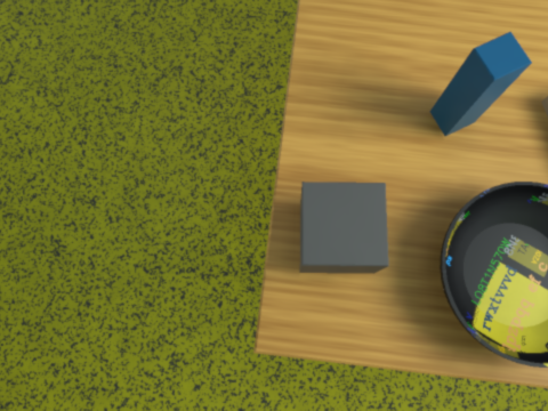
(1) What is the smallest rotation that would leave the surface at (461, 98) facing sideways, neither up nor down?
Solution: ~0 degrees
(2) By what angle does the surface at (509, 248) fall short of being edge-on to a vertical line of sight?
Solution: ~90 degrees
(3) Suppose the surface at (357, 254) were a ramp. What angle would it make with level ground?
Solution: ~0 degrees
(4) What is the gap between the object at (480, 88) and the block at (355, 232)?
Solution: ~9.0 cm
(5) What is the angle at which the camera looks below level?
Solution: ~76 degrees
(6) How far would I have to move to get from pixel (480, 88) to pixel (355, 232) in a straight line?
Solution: ~13.5 cm
